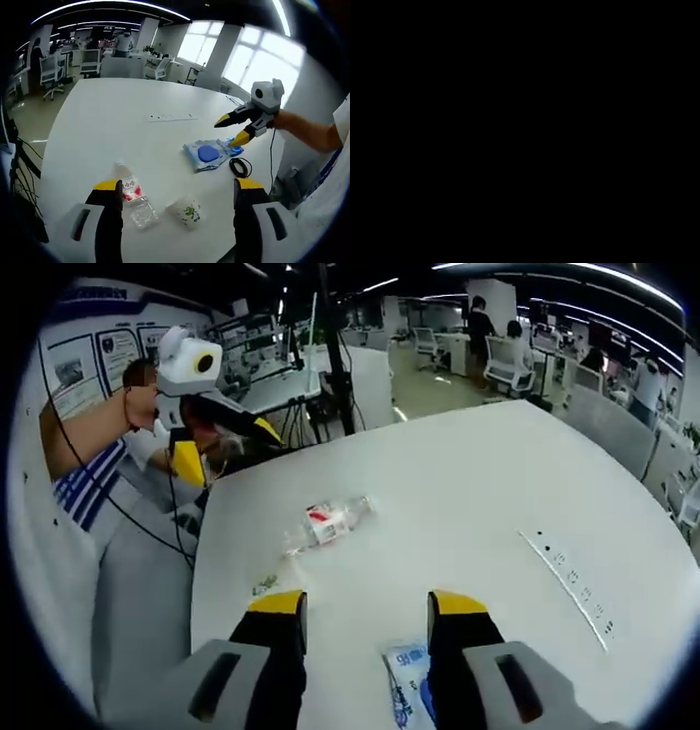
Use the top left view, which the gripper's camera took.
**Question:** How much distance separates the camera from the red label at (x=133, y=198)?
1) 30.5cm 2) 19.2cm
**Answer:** 2) 19.2cm

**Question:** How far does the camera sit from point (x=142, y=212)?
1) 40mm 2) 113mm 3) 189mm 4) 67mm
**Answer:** 3) 189mm

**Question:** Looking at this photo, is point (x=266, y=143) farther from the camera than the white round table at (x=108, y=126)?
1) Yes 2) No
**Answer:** 1) Yes

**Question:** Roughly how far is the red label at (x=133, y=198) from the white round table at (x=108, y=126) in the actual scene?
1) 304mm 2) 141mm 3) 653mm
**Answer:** 1) 304mm

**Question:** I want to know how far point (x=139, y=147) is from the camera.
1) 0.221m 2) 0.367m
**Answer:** 2) 0.367m

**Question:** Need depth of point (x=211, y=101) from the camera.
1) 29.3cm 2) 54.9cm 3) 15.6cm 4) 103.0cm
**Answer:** 4) 103.0cm

